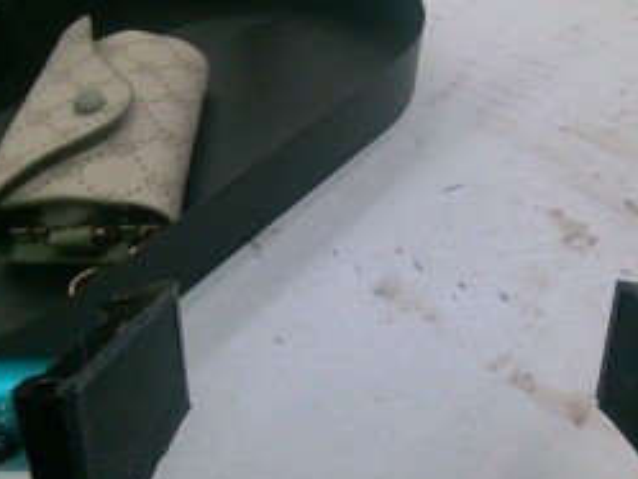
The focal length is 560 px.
The estimated width of the fabric pouch is 6 centimetres.
The camera sees the fabric pouch at a depth of 17 centimetres.
